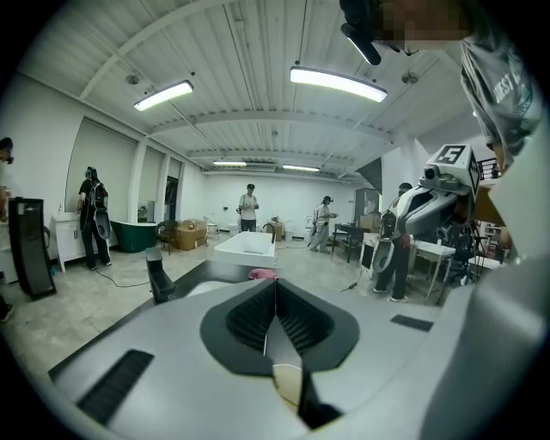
What's the spatial distance between the spot at 202,253 and the spot at 198,260? Give it in metres. Digits only.
Answer: 0.43
Let me know the depth of the spot at 198,260. Give it in metres. Digits only.
Answer: 2.26
How much farther from the viewer is the spot at 311,191 than the spot at 244,125? Give it in metres. Digits only.
Answer: 2.29
Which has the larger distance to the camera, the spot at 263,99 or the spot at 164,195?
Answer: spot at 164,195
Could you estimate how far the spot at 382,178 is from the camera? Give it in metres. Digits only.
Answer: 2.53
